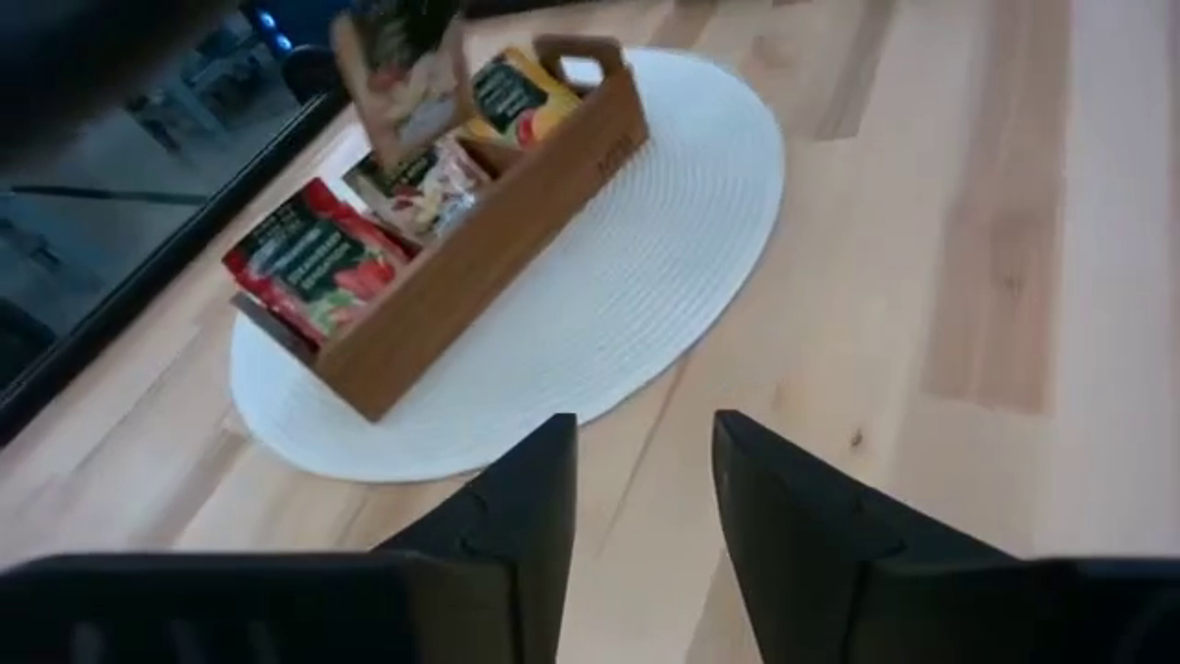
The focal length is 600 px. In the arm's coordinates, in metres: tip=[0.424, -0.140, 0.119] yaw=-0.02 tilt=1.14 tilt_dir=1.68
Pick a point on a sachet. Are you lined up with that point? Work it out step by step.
Sachet: pixel (410, 83)
Where the gripper would land, going straight down: (726, 646)
Offset right in the image ≈ -0.095 m
Offset up in the image ≈ 0.202 m
Image right, in the arm's axes = (cos(yaw), sin(yaw)) = (cos(-0.02), sin(-0.02)) = (1.000, -0.020)
Image up, in the arm's axes = (-sin(yaw), cos(yaw)) = (0.020, 1.000)
Move = offset right * image right + offset up * image up = -0.095 * (1.000, -0.020) + 0.202 * (0.020, 1.000) = (-0.091, 0.204) m
Goal = tip + move = (0.424, -0.140) + (-0.091, 0.204) = (0.333, 0.064) m
Distance to move = sqrt((-0.091)^2 + 0.204^2) = 0.223 m
Lined up (within 0.02 m)? 0.223 >= 0.02, so no
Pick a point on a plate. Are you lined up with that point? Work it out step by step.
Plate: pixel (646, 277)
Where the gripper would land, going straight down: (726, 646)
Offset right in the image ≈ -0.013 m
Offset up in the image ≈ 0.172 m
Image right, in the arm's axes = (cos(yaw), sin(yaw)) = (cos(-0.02), sin(-0.02)) = (1.000, -0.020)
Image up, in the arm's axes = (-sin(yaw), cos(yaw)) = (0.020, 1.000)
Move = offset right * image right + offset up * image up = -0.013 * (1.000, -0.020) + 0.172 * (0.020, 1.000) = (-0.010, 0.172) m
Goal = tip + move = (0.424, -0.140) + (-0.010, 0.172) = (0.414, 0.032) m
Distance to move = sqrt((-0.010)^2 + 0.172^2) = 0.172 m
Lined up (within 0.02 m)? 0.172 >= 0.02, so no
